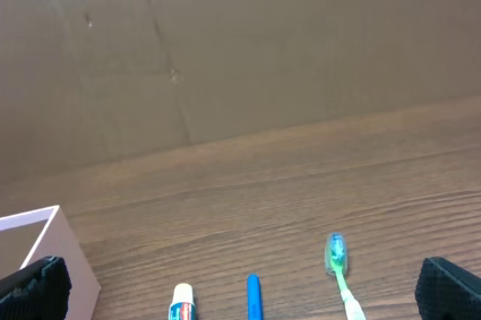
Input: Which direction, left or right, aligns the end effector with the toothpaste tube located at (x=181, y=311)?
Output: Left!
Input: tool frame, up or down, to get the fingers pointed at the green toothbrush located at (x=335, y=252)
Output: It's down.
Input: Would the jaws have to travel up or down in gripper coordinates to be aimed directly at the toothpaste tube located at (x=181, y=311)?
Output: You'd move down.
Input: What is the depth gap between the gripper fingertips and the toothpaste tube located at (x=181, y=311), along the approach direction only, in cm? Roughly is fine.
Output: Looks like 14 centimeters.
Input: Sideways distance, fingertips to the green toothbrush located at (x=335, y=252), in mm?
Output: Should be 85 millimeters to the right.
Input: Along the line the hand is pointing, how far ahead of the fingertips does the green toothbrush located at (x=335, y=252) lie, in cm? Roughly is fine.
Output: Approx. 18 centimeters.
